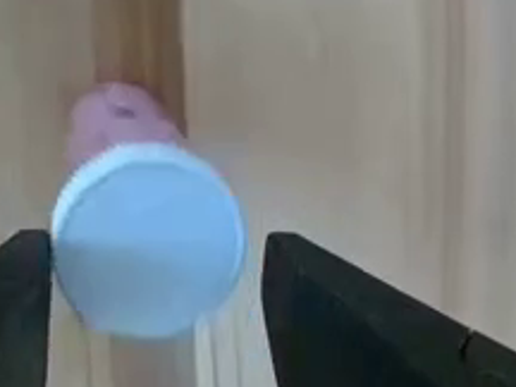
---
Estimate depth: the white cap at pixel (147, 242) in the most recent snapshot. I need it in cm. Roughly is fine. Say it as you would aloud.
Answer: ten centimetres
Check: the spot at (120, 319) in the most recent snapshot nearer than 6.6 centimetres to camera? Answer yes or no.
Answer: no
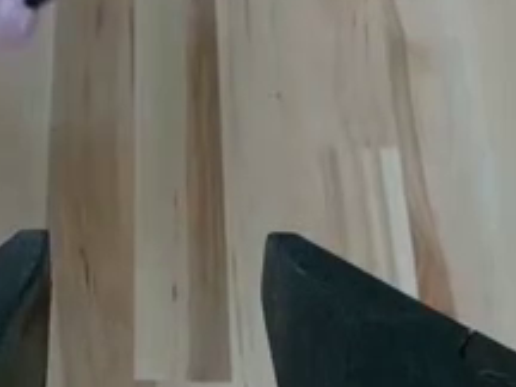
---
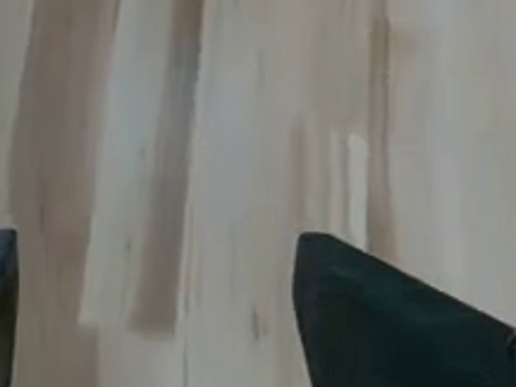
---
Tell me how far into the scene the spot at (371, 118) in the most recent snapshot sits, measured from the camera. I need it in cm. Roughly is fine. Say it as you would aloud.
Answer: forty-one centimetres
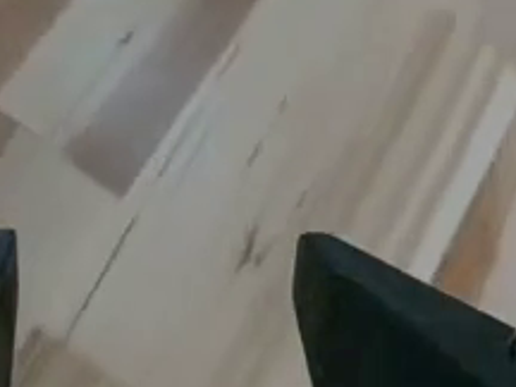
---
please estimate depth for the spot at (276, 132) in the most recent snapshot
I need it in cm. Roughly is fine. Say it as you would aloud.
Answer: twenty-three centimetres
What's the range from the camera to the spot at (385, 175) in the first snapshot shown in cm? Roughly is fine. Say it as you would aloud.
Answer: seventeen centimetres
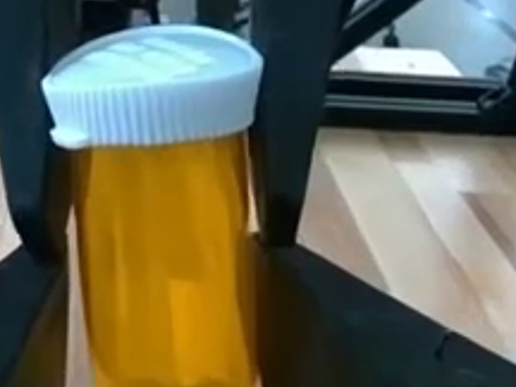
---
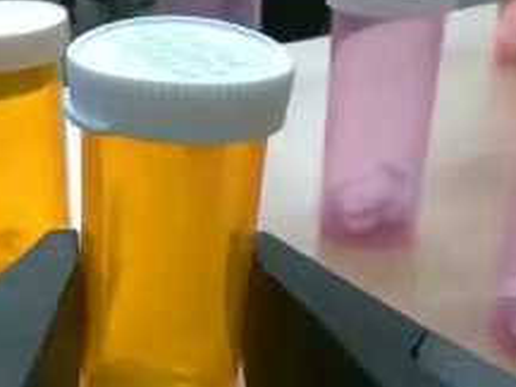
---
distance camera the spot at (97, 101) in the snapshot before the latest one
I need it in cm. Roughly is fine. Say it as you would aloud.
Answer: nine centimetres
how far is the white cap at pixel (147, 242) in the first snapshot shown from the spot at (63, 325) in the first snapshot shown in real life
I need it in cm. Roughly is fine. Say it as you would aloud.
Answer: eight centimetres
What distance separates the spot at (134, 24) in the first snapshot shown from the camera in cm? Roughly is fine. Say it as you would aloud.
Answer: fifteen centimetres
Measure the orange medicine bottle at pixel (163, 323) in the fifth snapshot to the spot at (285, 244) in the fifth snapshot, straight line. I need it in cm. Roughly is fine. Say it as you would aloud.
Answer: two centimetres
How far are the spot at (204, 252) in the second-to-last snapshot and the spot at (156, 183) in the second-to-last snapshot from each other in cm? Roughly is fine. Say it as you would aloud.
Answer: one centimetre
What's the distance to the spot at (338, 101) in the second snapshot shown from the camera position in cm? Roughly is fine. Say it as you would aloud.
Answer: forty-one centimetres
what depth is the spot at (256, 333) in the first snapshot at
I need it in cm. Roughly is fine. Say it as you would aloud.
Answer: eighteen centimetres
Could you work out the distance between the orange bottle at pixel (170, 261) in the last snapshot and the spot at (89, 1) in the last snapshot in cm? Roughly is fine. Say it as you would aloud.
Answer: three hundred sixty-seven centimetres
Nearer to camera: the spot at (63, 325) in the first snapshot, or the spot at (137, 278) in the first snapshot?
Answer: the spot at (137, 278) in the first snapshot
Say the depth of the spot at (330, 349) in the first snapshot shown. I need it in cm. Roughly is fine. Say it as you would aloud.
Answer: nine centimetres
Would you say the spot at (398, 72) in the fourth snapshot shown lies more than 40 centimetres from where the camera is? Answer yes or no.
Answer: no
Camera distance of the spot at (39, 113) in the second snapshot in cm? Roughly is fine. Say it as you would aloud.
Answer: thirty-nine centimetres
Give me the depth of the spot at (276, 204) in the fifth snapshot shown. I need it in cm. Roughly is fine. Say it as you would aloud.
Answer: ten centimetres
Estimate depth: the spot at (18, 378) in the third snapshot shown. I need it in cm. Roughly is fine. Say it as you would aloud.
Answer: thirty-three centimetres
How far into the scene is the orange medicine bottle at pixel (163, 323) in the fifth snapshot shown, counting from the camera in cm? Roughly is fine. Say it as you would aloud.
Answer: nine centimetres
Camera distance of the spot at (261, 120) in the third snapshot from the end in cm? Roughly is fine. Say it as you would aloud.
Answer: twenty-three centimetres
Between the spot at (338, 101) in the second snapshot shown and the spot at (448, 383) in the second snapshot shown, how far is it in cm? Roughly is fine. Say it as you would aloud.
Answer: thirty-five centimetres
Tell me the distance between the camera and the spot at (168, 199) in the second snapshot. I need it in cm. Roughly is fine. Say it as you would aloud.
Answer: thirty-eight centimetres
